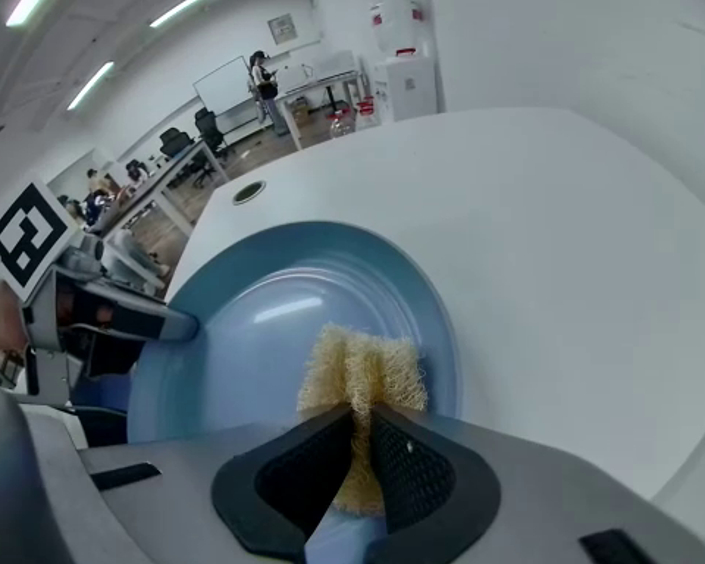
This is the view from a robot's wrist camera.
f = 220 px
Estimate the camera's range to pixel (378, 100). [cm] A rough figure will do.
It's 120 cm away.

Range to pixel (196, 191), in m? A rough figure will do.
Estimated at 3.12 m.

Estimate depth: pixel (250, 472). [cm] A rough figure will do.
I'd say 5 cm.

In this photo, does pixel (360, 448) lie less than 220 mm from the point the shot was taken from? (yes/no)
Yes

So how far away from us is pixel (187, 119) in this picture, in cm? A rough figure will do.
Looks like 341 cm.

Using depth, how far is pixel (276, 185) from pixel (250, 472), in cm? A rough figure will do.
I'd say 37 cm.

